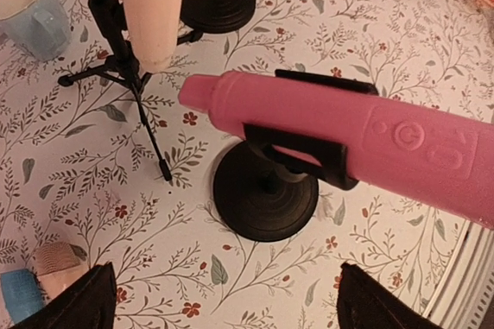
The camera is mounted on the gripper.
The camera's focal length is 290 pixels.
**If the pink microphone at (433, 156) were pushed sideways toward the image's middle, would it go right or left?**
left

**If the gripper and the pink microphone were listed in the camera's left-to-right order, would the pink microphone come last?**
yes

